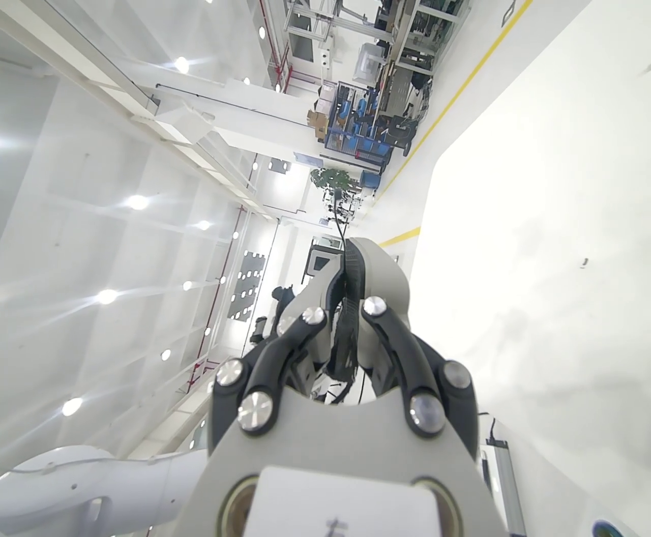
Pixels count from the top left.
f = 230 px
ok so pixel (x=198, y=366) and pixel (x=398, y=220), which one is further away from the camera in this shot

Pixel (x=198, y=366) is further.

If you stretched a string from pixel (x=186, y=328) straight to pixel (x=105, y=114), how long would it be (meters)? A rough figure will do.

They're about 4.9 metres apart.

distance from camera to pixel (x=258, y=279) (meters)? A rough figure will do.

The camera is 7.4 metres from pixel (x=258, y=279).

camera to pixel (x=98, y=128) distance pls
Measure in meters. A rough figure will do.

About 3.5 metres from the camera.

